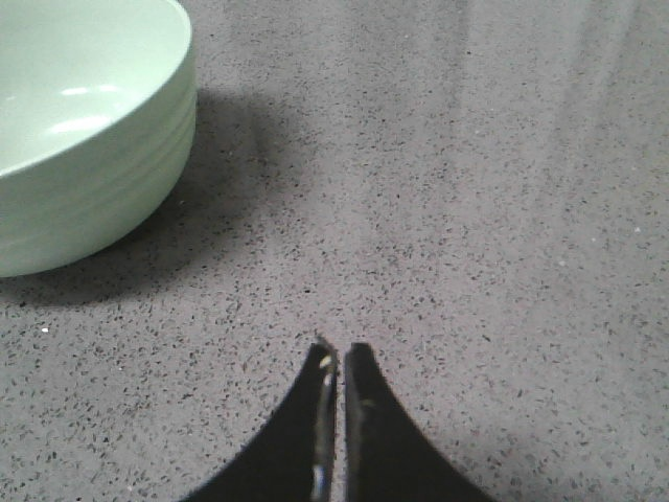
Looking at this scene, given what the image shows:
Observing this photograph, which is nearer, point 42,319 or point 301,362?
point 301,362

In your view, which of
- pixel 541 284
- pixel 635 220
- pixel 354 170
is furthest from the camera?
pixel 354 170

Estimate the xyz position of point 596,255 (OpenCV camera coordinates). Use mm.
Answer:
(132, 8, 264)

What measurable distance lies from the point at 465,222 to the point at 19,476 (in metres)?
0.24

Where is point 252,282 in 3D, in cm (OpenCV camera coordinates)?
(-4.5, 2.2, 26.7)

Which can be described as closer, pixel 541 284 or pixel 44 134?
pixel 541 284

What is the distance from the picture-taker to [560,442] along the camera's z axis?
0.663 feet

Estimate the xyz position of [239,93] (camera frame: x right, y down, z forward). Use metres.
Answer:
(-0.076, -0.112, 0.394)

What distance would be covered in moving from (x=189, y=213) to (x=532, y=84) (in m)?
0.26

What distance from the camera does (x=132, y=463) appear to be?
0.21 metres

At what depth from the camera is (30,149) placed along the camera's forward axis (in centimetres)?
33.4

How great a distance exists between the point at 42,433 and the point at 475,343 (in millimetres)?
191

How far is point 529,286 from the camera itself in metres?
0.25

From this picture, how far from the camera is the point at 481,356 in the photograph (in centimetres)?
23.0

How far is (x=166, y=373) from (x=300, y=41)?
321mm

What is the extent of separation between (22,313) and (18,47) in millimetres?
176

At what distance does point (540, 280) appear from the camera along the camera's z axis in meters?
0.26

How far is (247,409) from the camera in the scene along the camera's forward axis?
0.721 ft

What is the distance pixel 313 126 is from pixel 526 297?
0.620 ft

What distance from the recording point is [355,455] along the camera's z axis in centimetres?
7.8

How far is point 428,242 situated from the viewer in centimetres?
27.8

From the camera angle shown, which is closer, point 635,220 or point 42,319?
point 42,319

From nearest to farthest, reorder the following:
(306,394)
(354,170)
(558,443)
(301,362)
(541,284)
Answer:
(306,394), (558,443), (301,362), (541,284), (354,170)
